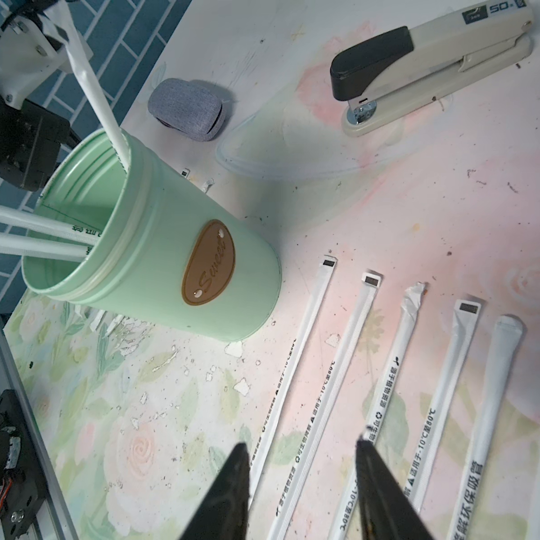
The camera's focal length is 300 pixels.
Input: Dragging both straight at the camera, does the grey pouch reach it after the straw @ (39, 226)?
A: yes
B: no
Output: A: yes
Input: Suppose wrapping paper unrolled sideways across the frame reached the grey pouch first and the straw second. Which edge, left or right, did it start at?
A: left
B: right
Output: B: right
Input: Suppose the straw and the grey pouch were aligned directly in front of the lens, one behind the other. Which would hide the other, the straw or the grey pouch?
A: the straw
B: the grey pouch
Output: A: the straw
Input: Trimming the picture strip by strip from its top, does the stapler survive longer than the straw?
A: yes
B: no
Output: B: no
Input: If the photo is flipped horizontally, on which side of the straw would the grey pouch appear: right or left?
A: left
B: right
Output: A: left
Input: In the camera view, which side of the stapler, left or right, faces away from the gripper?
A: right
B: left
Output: A: right
